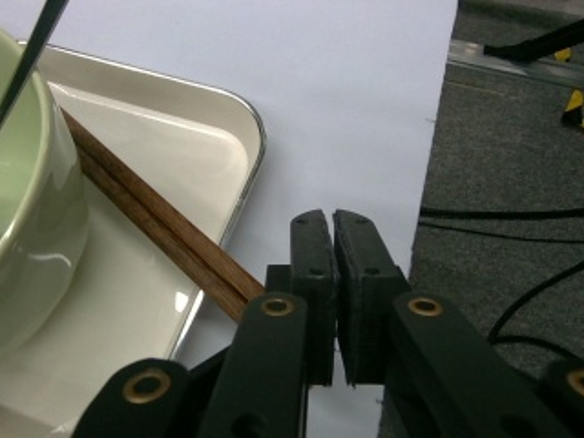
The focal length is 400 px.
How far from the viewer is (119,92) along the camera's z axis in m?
0.182

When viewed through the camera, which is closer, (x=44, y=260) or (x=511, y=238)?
(x=44, y=260)

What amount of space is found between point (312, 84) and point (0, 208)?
14.3 centimetres

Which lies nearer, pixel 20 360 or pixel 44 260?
pixel 44 260

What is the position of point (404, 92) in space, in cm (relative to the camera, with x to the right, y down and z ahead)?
(5.5, -6.2, 19.3)

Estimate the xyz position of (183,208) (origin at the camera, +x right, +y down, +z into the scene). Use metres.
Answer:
(-0.045, -0.004, 0.163)

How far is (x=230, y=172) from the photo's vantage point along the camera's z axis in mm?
170

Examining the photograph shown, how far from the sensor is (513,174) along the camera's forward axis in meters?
0.890

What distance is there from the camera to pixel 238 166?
0.171 m

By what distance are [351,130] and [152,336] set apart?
12.1 centimetres

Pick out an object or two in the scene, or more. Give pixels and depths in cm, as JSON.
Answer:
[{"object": "green bowl", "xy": [8, 179], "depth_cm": 15.1}, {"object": "chopsticks", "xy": [161, 227], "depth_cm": 14.0}, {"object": "small white tray", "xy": [210, 135], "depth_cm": 17.8}]

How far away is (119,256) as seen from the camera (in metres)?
0.153

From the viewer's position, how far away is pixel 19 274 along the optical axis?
9.3cm

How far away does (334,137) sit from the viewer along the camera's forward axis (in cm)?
18.1

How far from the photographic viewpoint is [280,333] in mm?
64

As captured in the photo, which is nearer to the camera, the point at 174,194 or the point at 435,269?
the point at 174,194

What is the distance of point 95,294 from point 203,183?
0.060 meters

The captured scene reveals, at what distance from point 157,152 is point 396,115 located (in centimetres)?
11.1
